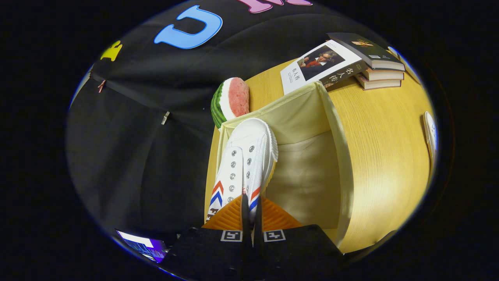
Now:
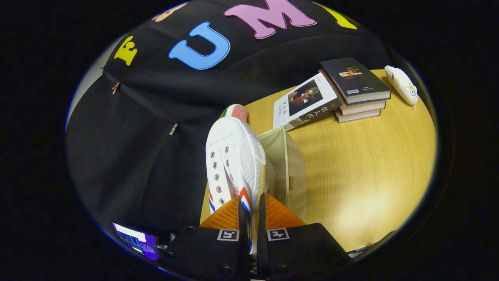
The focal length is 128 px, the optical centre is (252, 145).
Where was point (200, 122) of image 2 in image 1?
[195, 106]
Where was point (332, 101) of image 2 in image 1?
[357, 62]
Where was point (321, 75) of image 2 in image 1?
[332, 42]
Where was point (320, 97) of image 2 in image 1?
[341, 59]
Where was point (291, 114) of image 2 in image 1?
[306, 78]
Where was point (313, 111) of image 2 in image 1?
[336, 73]
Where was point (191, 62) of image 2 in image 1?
[179, 43]
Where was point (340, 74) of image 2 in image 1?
[353, 42]
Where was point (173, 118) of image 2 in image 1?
[164, 106]
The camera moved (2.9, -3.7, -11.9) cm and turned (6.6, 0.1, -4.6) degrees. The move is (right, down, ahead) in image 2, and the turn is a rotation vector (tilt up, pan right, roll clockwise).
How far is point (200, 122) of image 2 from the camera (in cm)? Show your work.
In image 1: (195, 106)
Lens distortion: too large to triangulate
Depth by eye ≈ 96.4 cm
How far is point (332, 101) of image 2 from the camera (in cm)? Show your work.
In image 1: (357, 62)
Lens distortion: too large to triangulate
Depth by eye ≈ 28.2 cm
